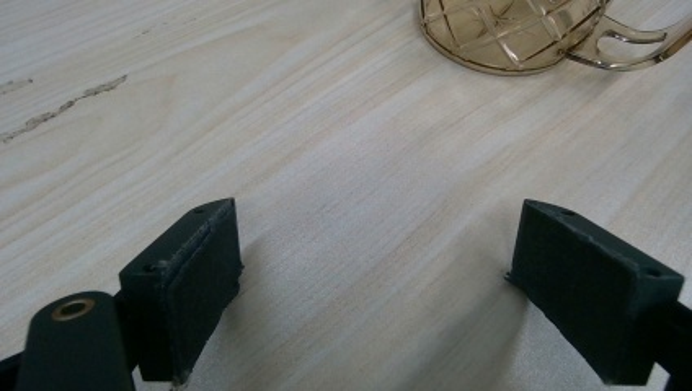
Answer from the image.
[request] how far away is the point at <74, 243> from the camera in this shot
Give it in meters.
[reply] approximately 0.115 meters
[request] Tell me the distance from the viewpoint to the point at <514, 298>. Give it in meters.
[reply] approximately 0.109 meters
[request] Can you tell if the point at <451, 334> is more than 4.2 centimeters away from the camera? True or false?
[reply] true
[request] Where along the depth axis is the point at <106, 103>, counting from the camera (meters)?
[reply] approximately 0.140 meters
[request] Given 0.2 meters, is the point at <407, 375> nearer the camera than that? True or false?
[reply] true
